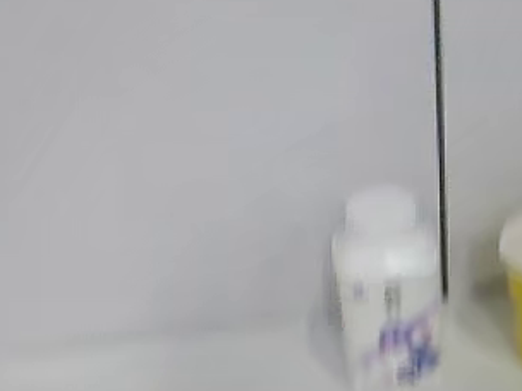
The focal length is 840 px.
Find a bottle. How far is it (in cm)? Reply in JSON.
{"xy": [385, 259], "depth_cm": 46.2}
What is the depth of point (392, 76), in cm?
50.0
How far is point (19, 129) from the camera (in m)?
0.491
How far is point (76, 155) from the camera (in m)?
0.504
